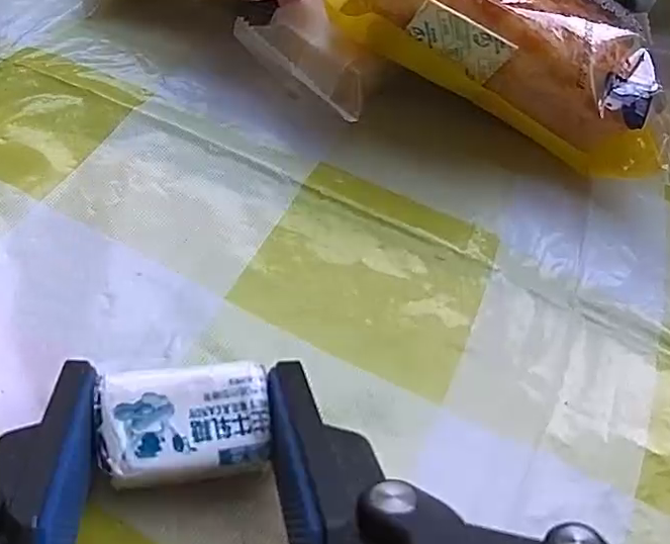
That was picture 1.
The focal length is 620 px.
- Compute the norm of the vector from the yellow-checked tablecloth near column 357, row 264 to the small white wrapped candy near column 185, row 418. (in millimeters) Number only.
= 64
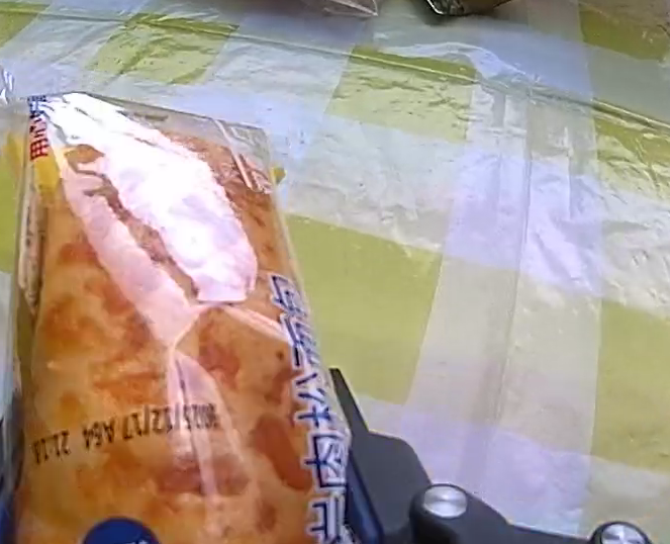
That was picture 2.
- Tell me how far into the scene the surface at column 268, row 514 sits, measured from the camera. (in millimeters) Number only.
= 78
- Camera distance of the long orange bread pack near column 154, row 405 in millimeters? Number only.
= 78
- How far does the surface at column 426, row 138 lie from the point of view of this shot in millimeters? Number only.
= 233
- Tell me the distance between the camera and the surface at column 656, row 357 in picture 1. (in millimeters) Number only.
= 156
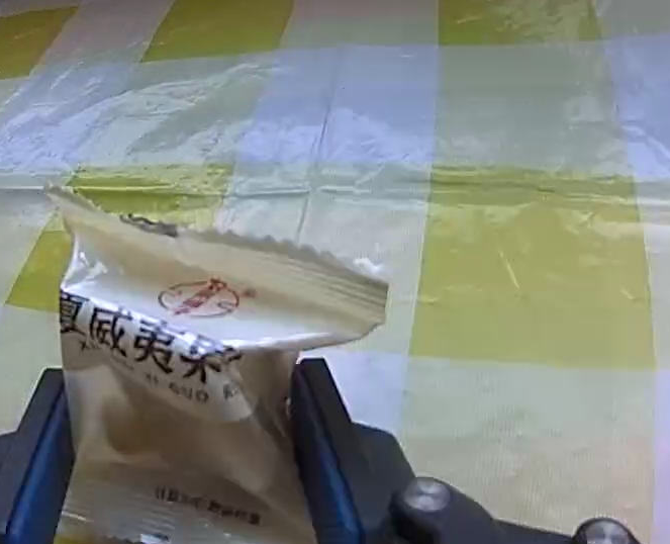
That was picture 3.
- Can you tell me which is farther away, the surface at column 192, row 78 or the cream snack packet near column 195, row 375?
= surface at column 192, row 78
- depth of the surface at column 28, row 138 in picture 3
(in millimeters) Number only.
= 199
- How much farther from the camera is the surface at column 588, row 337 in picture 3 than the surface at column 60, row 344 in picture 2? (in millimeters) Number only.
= 42
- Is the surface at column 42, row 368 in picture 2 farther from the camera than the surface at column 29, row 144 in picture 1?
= no
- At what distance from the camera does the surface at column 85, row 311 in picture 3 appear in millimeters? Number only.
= 100
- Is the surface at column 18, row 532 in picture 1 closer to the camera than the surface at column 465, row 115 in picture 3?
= yes
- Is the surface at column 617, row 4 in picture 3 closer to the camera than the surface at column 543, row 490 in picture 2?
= no
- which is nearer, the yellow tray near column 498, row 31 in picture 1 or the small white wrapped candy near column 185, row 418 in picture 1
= small white wrapped candy
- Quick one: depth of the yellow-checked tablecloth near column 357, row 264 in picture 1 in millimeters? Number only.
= 155
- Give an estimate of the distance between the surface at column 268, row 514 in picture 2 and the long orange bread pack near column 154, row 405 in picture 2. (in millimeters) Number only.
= 21
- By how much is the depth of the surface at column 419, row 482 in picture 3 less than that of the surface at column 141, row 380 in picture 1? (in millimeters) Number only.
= 25
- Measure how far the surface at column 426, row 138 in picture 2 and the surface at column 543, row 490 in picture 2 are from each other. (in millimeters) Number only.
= 136
